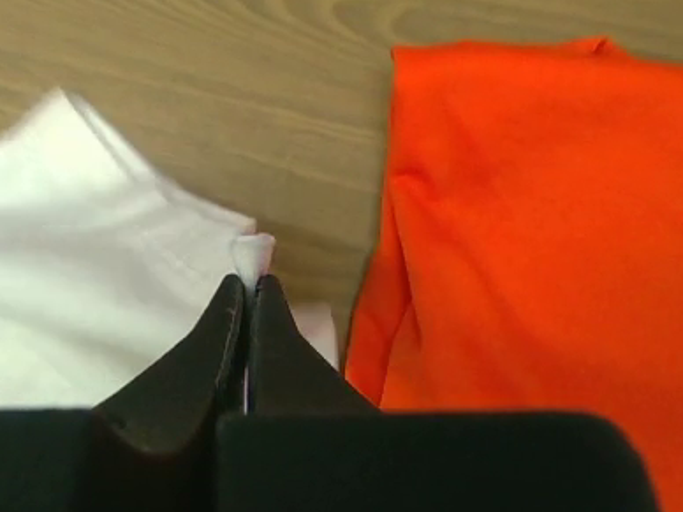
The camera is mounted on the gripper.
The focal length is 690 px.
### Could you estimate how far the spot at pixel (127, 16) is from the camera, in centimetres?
26.0

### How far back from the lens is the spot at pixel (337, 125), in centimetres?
25.7

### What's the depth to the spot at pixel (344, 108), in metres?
0.258

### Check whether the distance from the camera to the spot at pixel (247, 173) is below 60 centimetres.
Yes.

